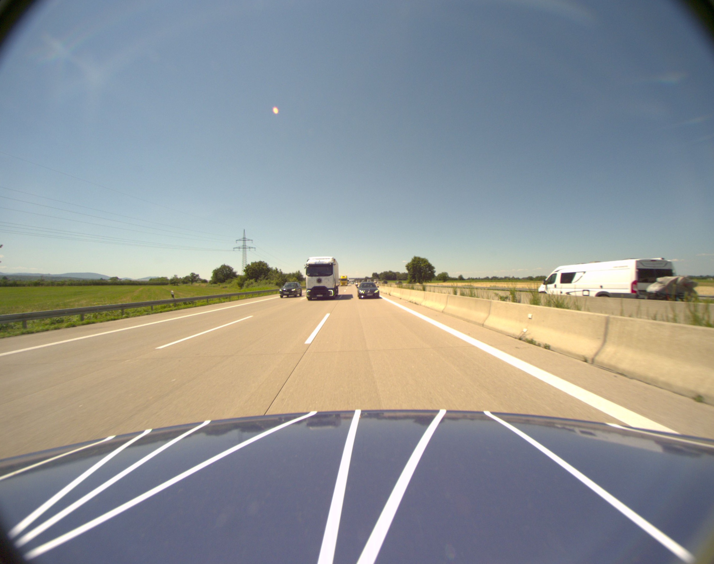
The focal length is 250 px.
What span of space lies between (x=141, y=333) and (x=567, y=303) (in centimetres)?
1419

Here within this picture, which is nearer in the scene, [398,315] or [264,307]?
[398,315]

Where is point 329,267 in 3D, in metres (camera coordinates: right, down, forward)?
(-2.76, -1.60, 23.75)

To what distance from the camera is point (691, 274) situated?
9570 mm

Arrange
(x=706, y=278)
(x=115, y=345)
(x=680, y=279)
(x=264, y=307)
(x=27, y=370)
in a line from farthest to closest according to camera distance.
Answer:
(x=264, y=307) → (x=680, y=279) → (x=706, y=278) → (x=115, y=345) → (x=27, y=370)

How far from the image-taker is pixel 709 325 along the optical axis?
404 cm

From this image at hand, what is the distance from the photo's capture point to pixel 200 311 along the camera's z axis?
16273mm

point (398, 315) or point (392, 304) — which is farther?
point (392, 304)

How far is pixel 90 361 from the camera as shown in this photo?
588 cm

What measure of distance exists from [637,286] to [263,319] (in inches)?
674

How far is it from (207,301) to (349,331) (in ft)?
59.8

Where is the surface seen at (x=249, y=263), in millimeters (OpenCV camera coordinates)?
(-33856, -6487, 78049)

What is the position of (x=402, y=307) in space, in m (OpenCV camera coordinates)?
(2.61, 1.34, 15.05)

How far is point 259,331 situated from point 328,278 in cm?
1307

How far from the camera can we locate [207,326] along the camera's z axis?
1037 centimetres

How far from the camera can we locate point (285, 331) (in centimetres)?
866

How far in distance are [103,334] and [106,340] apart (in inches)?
66.6

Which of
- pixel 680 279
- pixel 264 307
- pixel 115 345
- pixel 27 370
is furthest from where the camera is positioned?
pixel 264 307

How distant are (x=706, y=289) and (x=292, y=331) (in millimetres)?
15054

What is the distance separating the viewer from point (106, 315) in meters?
15.3

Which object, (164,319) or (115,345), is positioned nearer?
(115,345)

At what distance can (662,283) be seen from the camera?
1040cm

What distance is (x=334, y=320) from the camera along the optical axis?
1076 centimetres
